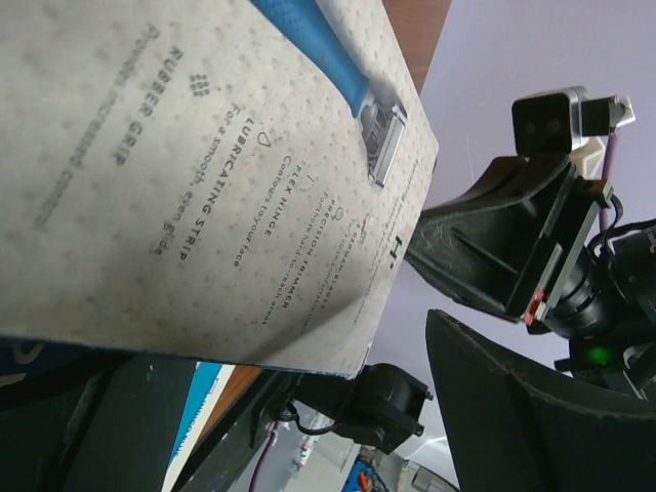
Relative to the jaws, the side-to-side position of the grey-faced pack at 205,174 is 0.017 meters left.
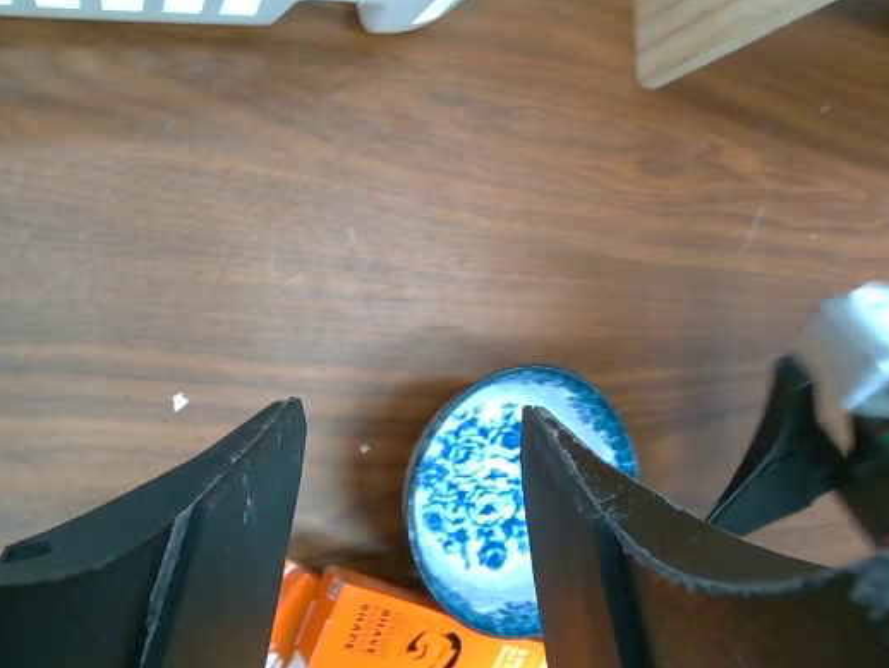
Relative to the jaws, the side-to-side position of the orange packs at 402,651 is 0.010 meters left.
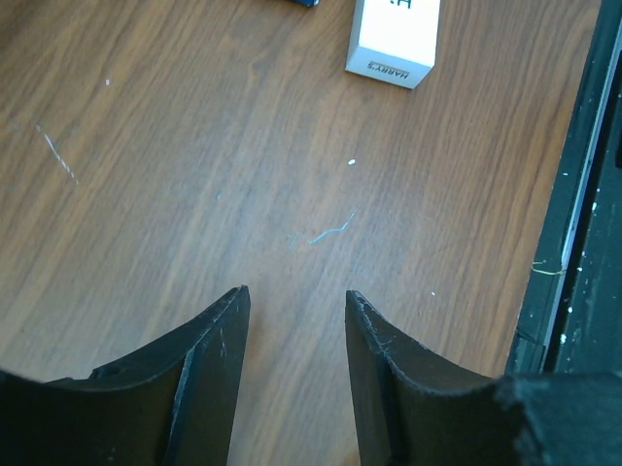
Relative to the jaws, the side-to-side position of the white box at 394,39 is 0.063 meters right.
